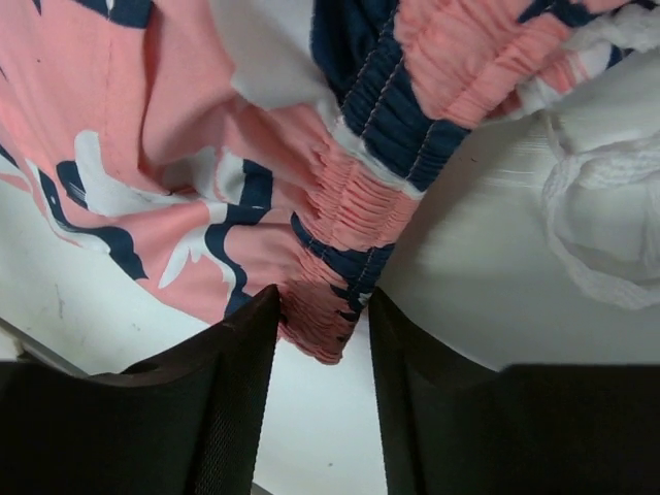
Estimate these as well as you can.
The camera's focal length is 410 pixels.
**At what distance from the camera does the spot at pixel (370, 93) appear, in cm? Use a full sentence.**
The distance from the camera to the spot at pixel (370, 93) is 9.0 centimetres.

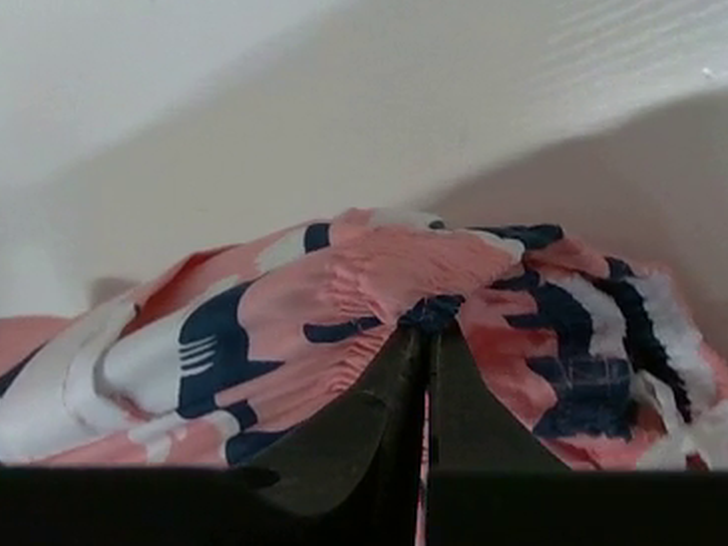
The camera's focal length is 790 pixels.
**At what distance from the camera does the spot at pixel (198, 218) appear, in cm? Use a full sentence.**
The distance from the camera to the spot at pixel (198, 218) is 42.5 centimetres.

